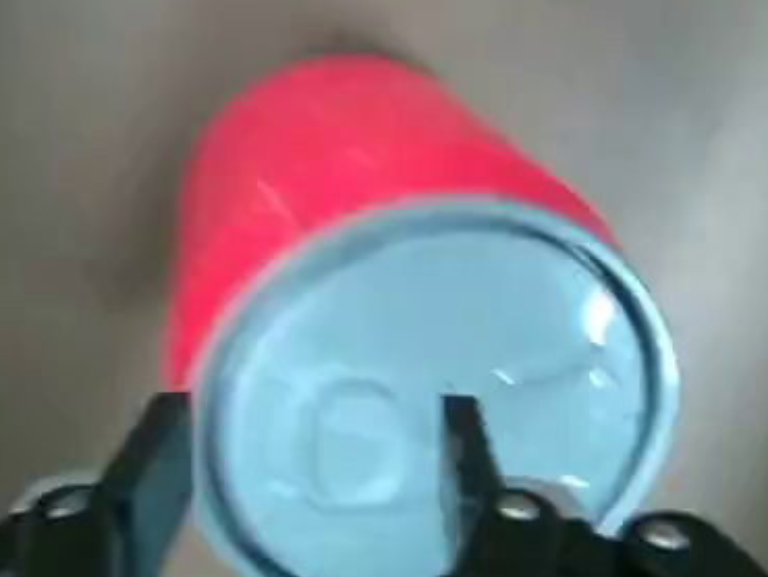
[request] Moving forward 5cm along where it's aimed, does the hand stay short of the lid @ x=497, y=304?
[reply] yes
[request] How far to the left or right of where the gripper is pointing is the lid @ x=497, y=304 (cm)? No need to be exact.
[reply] Around 5cm to the right.
